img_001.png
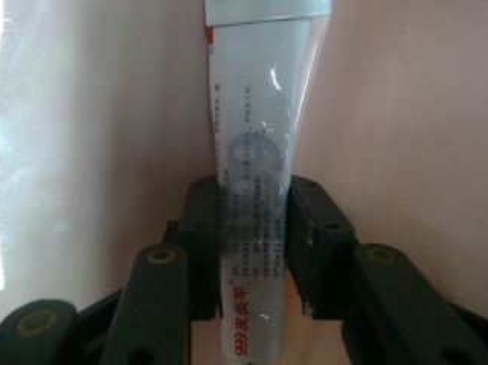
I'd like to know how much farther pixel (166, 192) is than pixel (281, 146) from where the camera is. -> approx. 0.020 meters
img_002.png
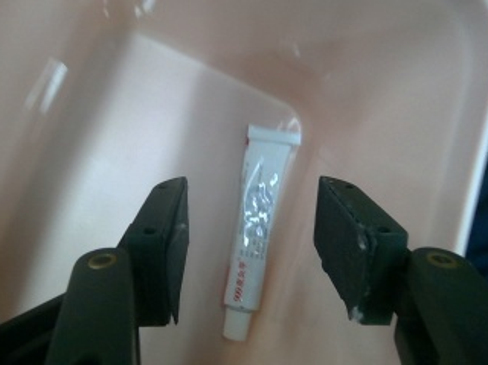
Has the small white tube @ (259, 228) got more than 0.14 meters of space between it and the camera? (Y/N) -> Y
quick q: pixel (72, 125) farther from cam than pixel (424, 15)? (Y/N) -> Y
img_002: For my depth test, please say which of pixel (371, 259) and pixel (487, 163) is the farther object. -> pixel (487, 163)
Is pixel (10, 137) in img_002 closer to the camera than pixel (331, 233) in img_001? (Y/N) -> N
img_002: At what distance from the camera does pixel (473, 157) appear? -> approx. 0.108 meters
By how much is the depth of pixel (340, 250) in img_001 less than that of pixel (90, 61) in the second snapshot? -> 0.112 meters
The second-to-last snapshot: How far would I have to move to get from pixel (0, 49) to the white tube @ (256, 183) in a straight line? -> approx. 0.075 meters
